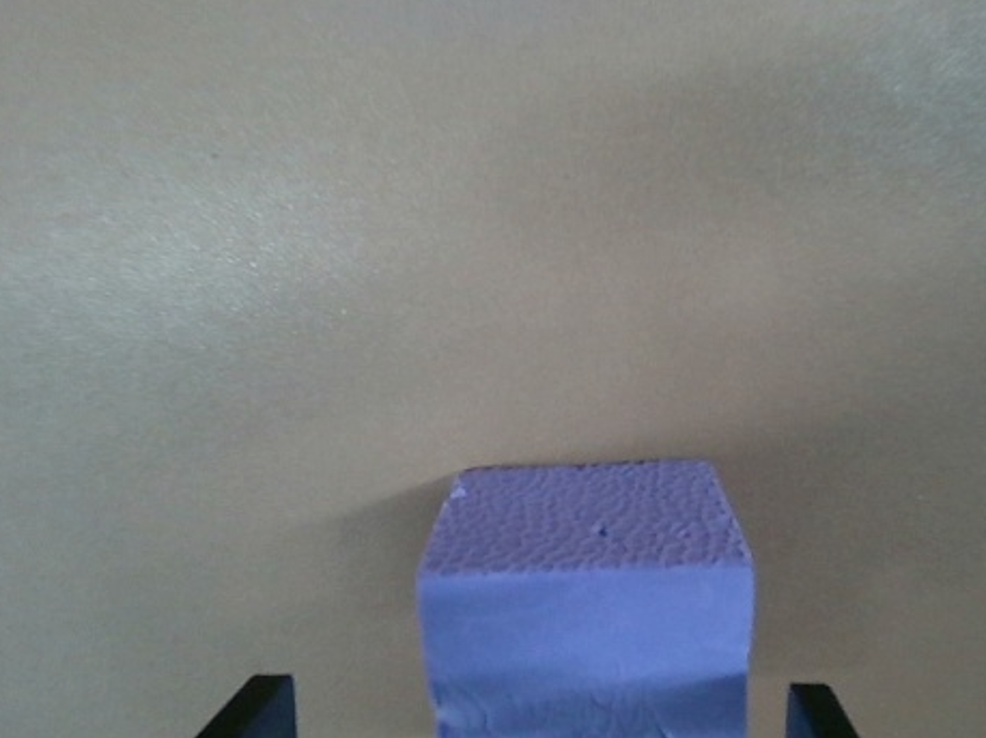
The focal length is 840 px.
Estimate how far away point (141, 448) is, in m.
0.194
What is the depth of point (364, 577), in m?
0.203
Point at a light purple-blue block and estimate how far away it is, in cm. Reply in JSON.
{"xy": [584, 588], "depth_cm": 14.3}
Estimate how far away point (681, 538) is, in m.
0.155
